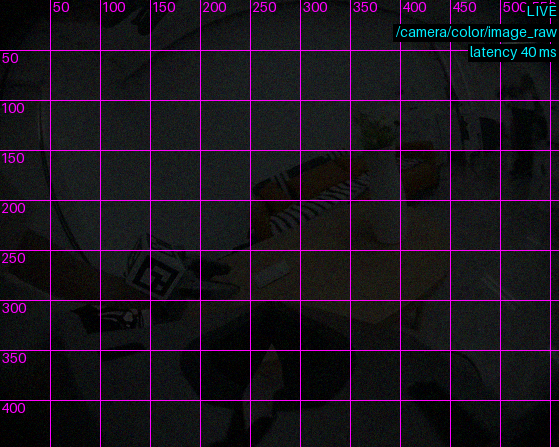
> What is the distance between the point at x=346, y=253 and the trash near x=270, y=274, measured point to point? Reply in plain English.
Around 22 cm.
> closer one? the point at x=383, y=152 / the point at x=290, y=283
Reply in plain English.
The point at x=383, y=152 is closest.
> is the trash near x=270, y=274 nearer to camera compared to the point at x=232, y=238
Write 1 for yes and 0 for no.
1
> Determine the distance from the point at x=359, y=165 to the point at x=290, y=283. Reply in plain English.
They're about 128 cm apart.
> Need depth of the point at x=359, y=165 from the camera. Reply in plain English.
That's 119 cm.
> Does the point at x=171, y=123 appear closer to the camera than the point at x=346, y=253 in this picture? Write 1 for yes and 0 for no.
0
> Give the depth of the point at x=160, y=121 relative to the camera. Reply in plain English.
About 112 cm.
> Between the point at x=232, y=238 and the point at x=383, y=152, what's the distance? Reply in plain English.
Straight line: 165 cm.
